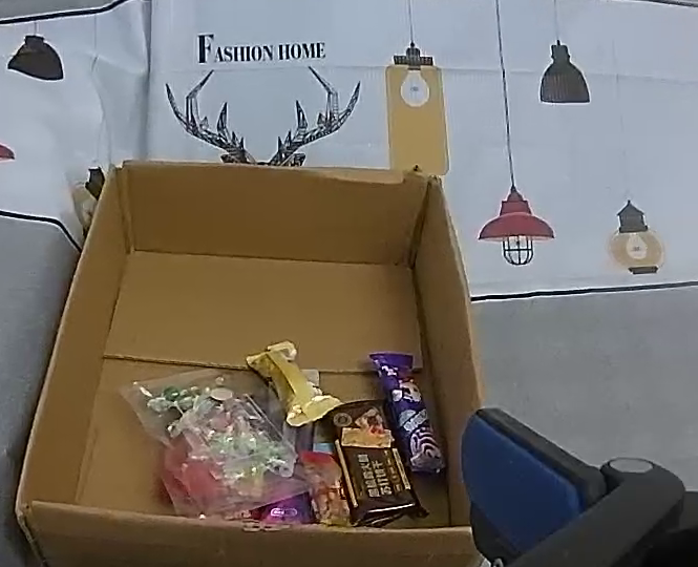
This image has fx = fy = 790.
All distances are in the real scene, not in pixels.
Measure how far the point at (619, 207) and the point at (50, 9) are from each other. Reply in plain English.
The distance separating the point at (619, 207) and the point at (50, 9) is roughly 642 millimeters.

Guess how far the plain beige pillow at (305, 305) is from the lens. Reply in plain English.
I'd need a view that shows the plain beige pillow, and this one doesn't.

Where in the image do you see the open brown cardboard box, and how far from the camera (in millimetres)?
(255, 358), 634 millimeters

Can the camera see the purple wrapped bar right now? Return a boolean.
true

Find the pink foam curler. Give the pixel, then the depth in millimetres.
I can't spot any pink foam curler.

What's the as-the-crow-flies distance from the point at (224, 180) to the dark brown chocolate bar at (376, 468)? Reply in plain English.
The direct distance between the point at (224, 180) and the dark brown chocolate bar at (376, 468) works out to 278 millimeters.

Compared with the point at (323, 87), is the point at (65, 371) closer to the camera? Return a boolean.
true

